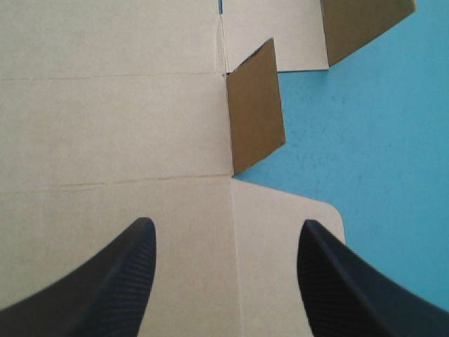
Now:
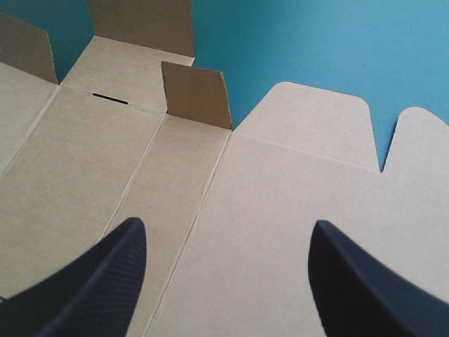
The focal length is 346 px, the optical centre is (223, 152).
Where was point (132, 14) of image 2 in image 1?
out of view
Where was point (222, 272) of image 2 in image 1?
hidden
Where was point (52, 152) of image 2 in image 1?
out of view
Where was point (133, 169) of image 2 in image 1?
out of view
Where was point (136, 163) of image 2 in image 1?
out of view
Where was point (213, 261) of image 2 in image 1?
hidden
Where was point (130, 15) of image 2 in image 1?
out of view
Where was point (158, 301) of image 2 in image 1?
out of view
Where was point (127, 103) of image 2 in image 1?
out of view
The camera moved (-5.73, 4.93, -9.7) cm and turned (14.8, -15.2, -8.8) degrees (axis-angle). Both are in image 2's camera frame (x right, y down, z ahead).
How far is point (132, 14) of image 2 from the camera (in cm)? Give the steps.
In image 1: out of view, so can't triangulate
Estimated depth ≈ 50.0 cm
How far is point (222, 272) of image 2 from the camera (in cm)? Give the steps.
In image 1: hidden, so can't triangulate
Estimated depth ≈ 37.1 cm
